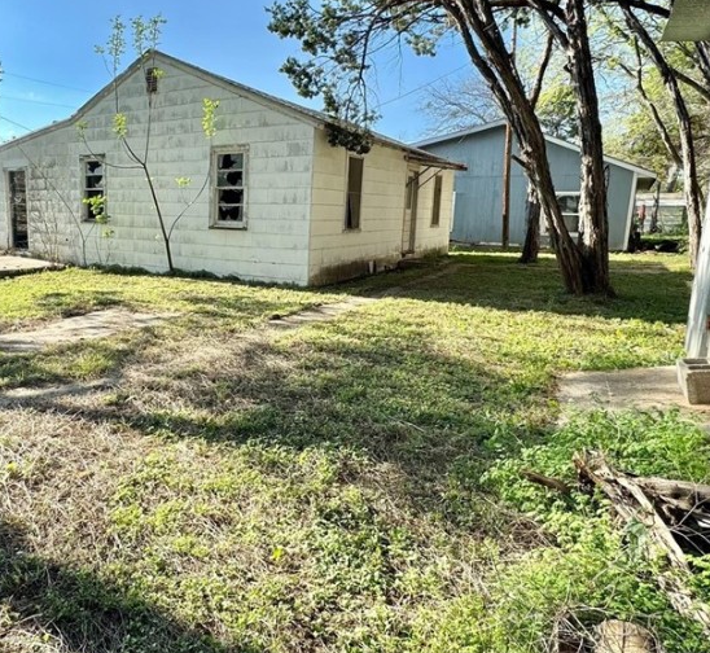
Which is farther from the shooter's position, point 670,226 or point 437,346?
point 670,226

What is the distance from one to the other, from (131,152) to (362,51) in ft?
15.6

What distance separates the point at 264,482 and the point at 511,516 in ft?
3.83

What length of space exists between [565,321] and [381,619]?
536 cm

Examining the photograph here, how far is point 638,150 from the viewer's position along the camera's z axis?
22.5 meters

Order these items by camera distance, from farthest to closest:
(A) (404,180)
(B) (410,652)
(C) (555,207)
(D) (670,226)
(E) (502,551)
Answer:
1. (D) (670,226)
2. (A) (404,180)
3. (C) (555,207)
4. (E) (502,551)
5. (B) (410,652)

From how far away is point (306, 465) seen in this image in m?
2.81

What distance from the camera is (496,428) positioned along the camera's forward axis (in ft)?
10.6

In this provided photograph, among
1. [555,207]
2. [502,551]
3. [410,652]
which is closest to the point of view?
[410,652]

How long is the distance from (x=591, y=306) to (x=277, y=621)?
22.2 ft

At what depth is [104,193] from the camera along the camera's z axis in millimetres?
10587

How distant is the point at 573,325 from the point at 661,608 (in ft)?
16.4

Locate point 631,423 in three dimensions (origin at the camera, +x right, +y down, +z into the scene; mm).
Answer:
(1558, 535, 2959)

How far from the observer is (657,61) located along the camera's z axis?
8.85 metres

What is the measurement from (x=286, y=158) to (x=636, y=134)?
59.8 ft

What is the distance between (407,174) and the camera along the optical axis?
12.0 m

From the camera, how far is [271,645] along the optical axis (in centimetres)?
172

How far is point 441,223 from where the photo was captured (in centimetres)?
1462

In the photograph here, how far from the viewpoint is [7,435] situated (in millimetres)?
3055

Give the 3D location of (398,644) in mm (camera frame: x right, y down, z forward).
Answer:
(138, 988, 1706)

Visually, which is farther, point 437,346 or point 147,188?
point 147,188

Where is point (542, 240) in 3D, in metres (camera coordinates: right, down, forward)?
(6.61, -3.07, 18.21)

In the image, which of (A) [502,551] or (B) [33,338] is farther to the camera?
(B) [33,338]
